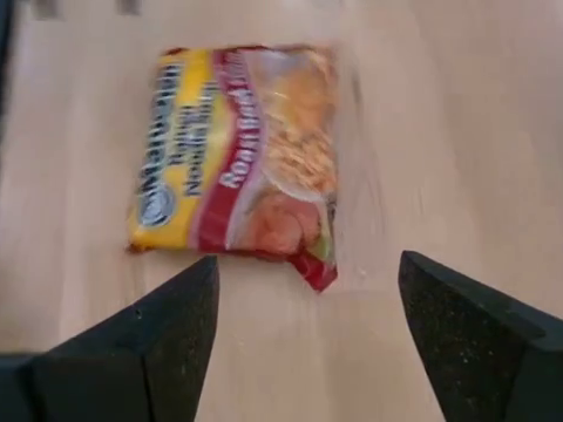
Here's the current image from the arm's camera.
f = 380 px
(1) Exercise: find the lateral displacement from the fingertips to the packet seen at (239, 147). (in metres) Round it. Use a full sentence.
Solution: Compared with the fingertips, the packet seen at (239, 147) sits off to the side by 0.03m left.
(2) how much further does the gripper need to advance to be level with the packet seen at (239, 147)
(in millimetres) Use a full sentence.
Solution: To be level with the packet seen at (239, 147), the gripper must still advance 95mm.
